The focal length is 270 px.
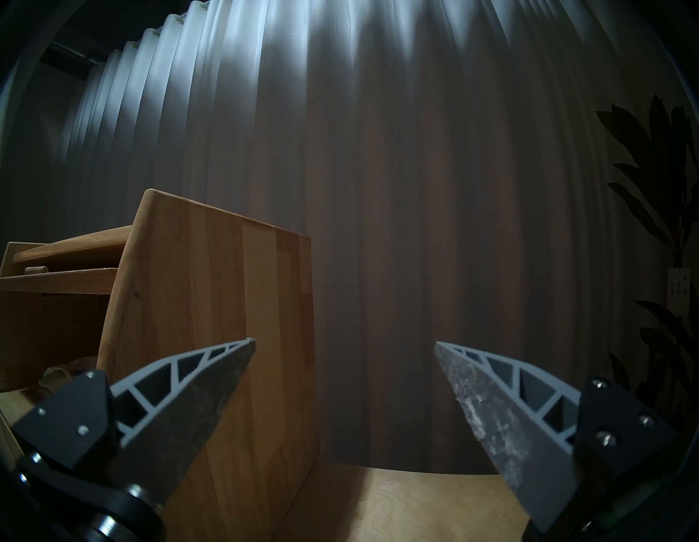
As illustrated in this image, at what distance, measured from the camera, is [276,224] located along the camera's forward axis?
1086 millimetres

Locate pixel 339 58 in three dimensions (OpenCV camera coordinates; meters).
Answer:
(-0.024, -0.887, 1.025)

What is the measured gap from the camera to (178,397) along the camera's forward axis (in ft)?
0.207

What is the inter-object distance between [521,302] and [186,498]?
3.105 feet

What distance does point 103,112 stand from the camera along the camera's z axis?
142.5 cm

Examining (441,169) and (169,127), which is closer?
(441,169)

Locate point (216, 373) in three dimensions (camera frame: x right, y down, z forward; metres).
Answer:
(-0.040, 0.032, 0.079)

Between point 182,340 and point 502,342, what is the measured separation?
0.913m

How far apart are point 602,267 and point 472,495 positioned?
857mm

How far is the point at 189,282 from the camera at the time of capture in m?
0.198

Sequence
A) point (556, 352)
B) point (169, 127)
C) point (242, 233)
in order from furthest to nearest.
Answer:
point (169, 127), point (556, 352), point (242, 233)

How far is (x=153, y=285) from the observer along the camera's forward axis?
0.168 metres

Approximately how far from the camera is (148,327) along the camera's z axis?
0.162m

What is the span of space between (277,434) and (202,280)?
0.711ft

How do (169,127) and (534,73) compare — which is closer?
(534,73)

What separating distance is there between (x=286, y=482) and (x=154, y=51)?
227.7 centimetres

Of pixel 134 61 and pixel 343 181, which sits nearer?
pixel 343 181

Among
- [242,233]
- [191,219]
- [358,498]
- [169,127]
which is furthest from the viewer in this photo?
[169,127]

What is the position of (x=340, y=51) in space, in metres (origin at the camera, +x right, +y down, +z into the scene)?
(-0.023, -0.929, 1.026)

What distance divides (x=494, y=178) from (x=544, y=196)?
0.577ft

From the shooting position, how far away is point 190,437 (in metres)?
0.067

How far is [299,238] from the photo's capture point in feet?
1.316

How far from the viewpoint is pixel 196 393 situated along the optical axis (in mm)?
70
